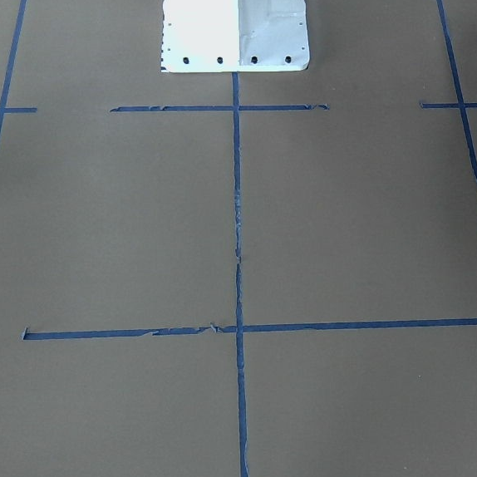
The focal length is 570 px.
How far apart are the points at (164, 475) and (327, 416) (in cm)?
23.0
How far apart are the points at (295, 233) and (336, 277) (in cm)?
9.5
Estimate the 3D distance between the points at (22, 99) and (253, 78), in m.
0.401
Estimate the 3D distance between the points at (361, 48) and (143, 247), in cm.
55.4
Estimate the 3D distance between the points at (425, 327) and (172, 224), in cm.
41.8
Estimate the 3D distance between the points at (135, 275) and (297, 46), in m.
0.517
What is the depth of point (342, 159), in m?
0.966
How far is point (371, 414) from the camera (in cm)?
79.8
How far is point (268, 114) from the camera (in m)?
1.004
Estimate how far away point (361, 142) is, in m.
0.983
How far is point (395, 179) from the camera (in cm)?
95.8
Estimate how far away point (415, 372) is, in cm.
82.1
